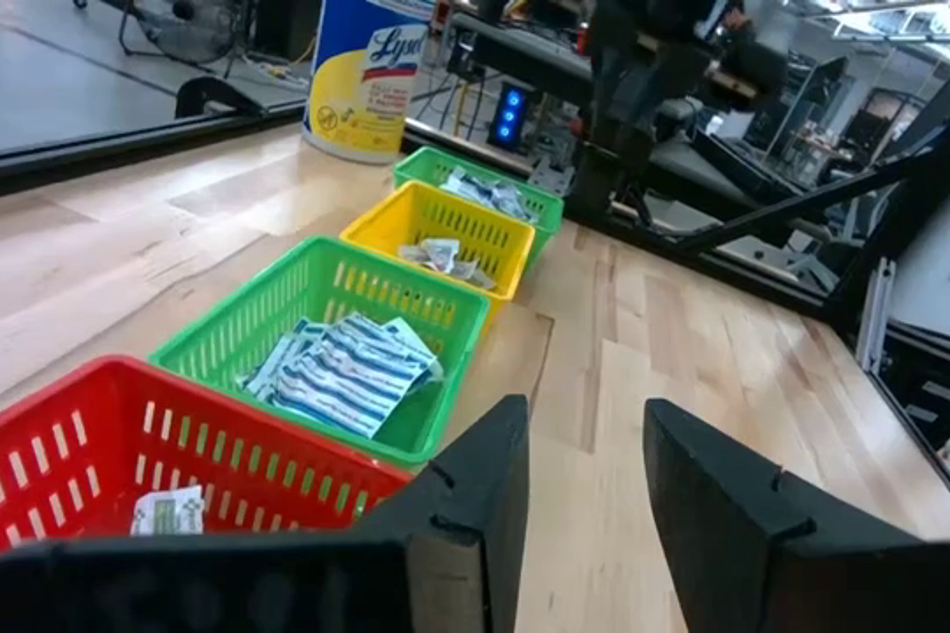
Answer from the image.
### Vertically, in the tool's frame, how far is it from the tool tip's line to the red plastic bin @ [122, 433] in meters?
Down: 0.060 meters

